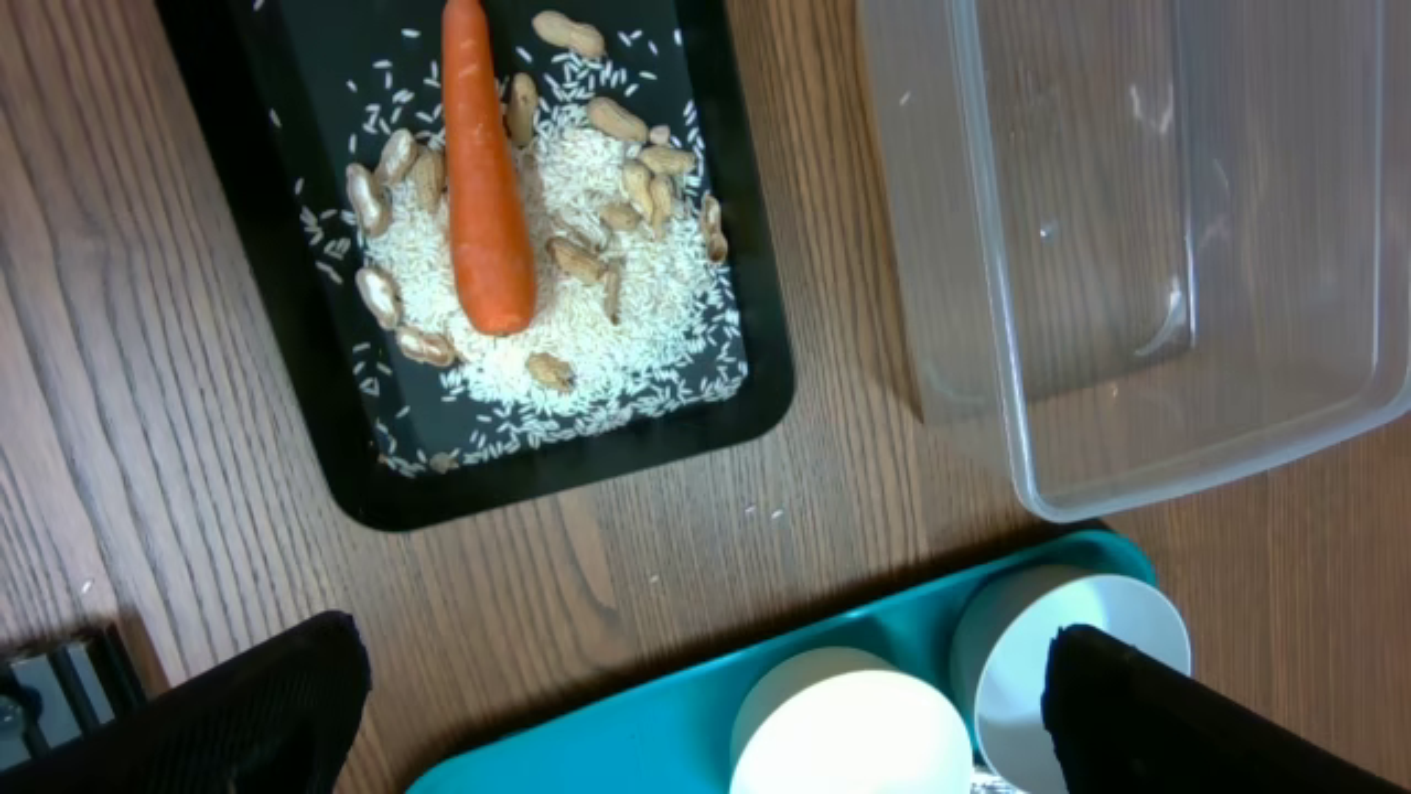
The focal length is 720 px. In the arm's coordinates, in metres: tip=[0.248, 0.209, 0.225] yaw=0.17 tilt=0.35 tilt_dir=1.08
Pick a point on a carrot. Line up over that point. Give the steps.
Carrot: at (492, 252)
Spot straight below the gripper: (591, 382)
Gap right in the image: about -0.038 m
Gap up in the image: about 0.054 m
Image right, in the arm's axes = (cos(yaw), sin(yaw)) = (cos(0.17), sin(0.17)) = (0.986, 0.169)
Image up, in the arm's axes = (-sin(yaw), cos(yaw)) = (-0.169, 0.986)
Move = gap right * image right + gap up * image up = -0.038 * (0.986, 0.169) + 0.054 * (-0.169, 0.986) = (-0.047, 0.047) m
Goal = tip + move = (0.248, 0.209) + (-0.047, 0.047) = (0.201, 0.256) m
Distance to move = sqrt((-0.047)^2 + 0.047^2) = 0.066 m
Already lined up (within 0.02 m)? 0.066 >= 0.02, so no
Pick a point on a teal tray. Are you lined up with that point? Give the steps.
Teal tray: at (644, 742)
Spot straight below the gripper: (591, 382)
Gap right in the image: about 0.022 m
Gap up in the image: about -0.181 m
Image right, in the arm's axes = (cos(yaw), sin(yaw)) = (cos(0.17), sin(0.17)) = (0.986, 0.169)
Image up, in the arm's axes = (-sin(yaw), cos(yaw)) = (-0.169, 0.986)
Move = gap right * image right + gap up * image up = 0.022 * (0.986, 0.169) + (-0.181) * (-0.169, 0.986) = (0.052, -0.175) m
Goal = tip + move = (0.248, 0.209) + (0.052, -0.175) = (0.300, 0.034) m
Distance to move = sqrt(0.052^2 + (-0.175)^2) = 0.183 m
Lined up (within 0.02 m)? 0.183 >= 0.02, so no
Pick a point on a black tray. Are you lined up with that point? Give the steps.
Black tray: at (248, 65)
Spot straight below the gripper: (591, 382)
Gap right in the image: about -0.126 m
Gap up in the image: about 0.123 m
Image right, in the arm's axes = (cos(yaw), sin(yaw)) = (cos(0.17), sin(0.17)) = (0.986, 0.169)
Image up, in the arm's axes = (-sin(yaw), cos(yaw)) = (-0.169, 0.986)
Move = gap right * image right + gap up * image up = -0.126 * (0.986, 0.169) + 0.123 * (-0.169, 0.986) = (-0.145, 0.100) m
Goal = tip + move = (0.248, 0.209) + (-0.145, 0.100) = (0.103, 0.309) m
Distance to move = sqrt((-0.145)^2 + 0.100^2) = 0.176 m
Lined up (within 0.02 m)? 0.176 >= 0.02, so no
